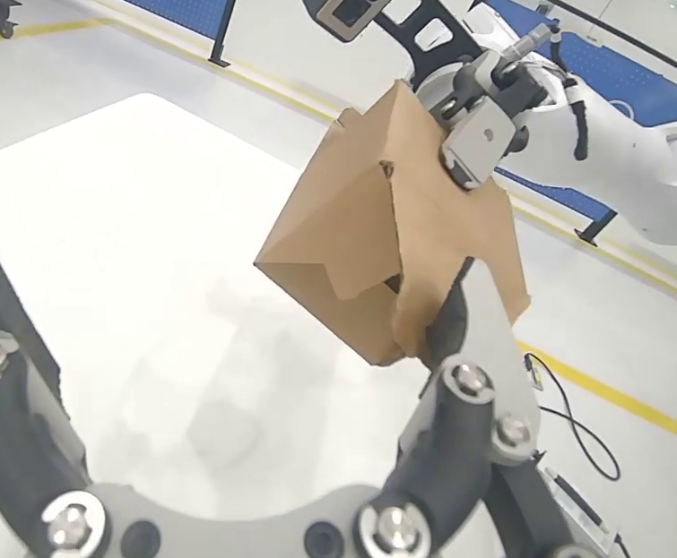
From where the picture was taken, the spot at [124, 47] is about 2.393 metres away.
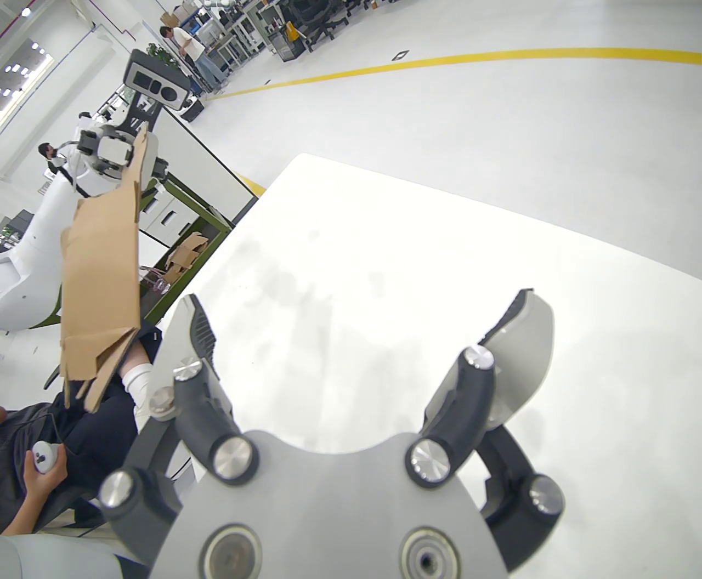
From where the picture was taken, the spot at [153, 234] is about 1.601 metres away.
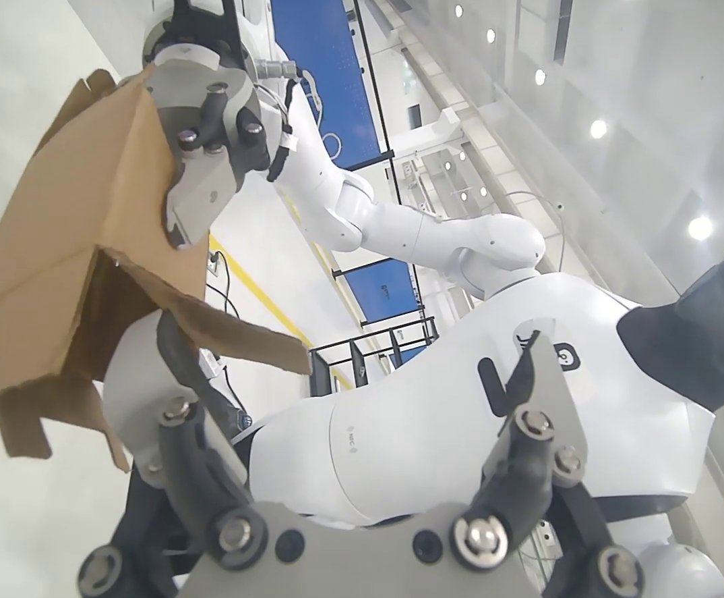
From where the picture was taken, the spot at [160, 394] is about 0.083 metres away.
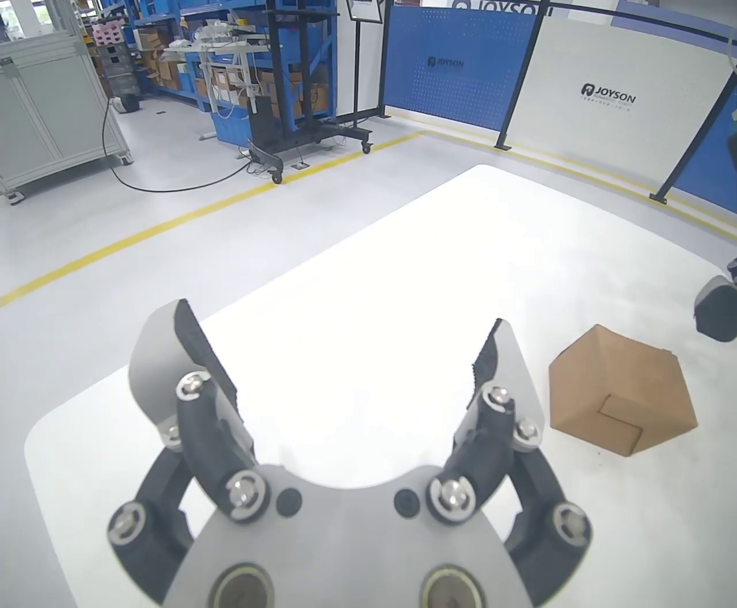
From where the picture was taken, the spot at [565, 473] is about 0.238 metres away.
